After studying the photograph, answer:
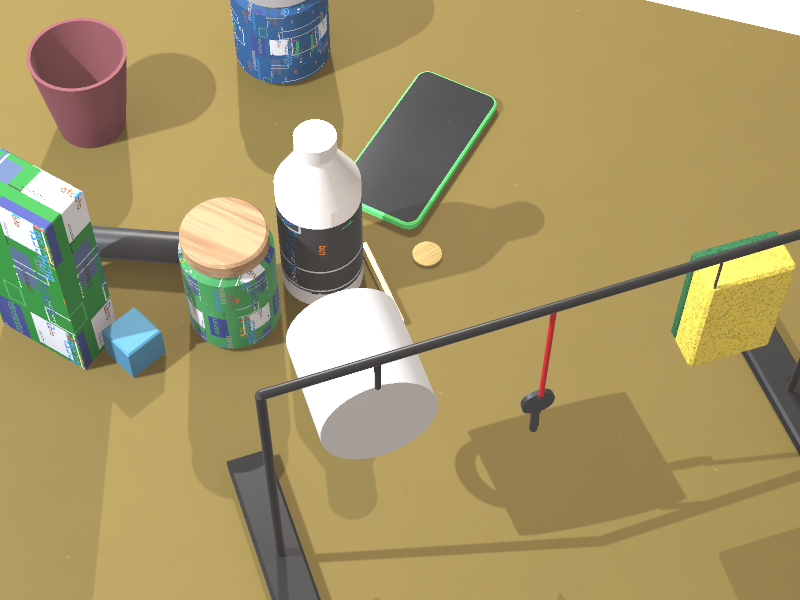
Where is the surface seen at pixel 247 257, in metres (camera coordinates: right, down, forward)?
(-0.105, -0.029, 1.084)

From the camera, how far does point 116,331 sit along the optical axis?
3.732 feet

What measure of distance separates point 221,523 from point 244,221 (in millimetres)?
210

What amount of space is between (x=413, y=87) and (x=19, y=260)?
384 millimetres

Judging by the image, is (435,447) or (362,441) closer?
(362,441)

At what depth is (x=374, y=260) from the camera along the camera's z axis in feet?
3.952

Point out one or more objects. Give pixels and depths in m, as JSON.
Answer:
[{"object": "bottle", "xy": [319, 215], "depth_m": 1.097}, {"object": "coin", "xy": [427, 254], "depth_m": 1.214}]

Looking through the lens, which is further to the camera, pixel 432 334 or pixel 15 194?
pixel 432 334

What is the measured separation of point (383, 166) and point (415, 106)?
2.69 inches

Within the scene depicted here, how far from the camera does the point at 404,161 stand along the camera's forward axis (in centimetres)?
125.8

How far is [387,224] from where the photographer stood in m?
1.232

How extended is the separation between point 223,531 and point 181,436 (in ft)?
0.269

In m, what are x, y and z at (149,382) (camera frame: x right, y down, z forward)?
(-0.182, 0.060, 1.150)

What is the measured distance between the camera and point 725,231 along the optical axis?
1.230 m

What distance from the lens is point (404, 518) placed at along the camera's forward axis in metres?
1.089

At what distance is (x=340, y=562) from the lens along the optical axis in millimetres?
1070

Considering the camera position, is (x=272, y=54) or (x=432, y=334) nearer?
(x=432, y=334)

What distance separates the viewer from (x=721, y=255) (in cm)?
94.5
